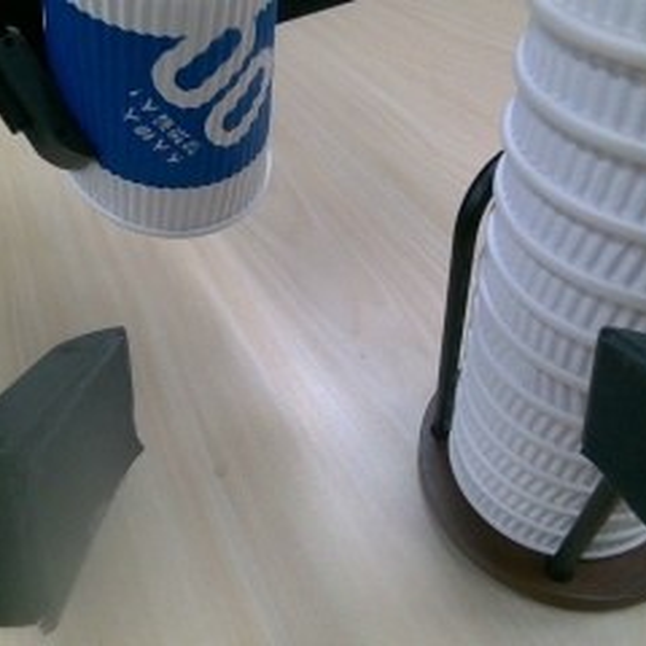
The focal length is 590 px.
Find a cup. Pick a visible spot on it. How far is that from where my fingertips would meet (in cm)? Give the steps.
Where the fingertips would meet: at (352, 355), depth: about 11.2 cm
Cup: at (162, 63), depth: about 14.7 cm
Forward = object depth - fingertip depth = 14.7 - 11.2 = 3.5 cm
Right of the fingertips: about -4.5 cm
Down from the fingertips: about -7.2 cm
Straight-line distance = sqrt(forward^2 + right^2 + down^2) = sqrt(3.5^2 + (-4.5)^2 + (-7.2)^2) = 9.2 cm
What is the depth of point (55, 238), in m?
0.370
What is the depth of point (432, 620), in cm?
20.2
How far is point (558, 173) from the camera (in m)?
0.116
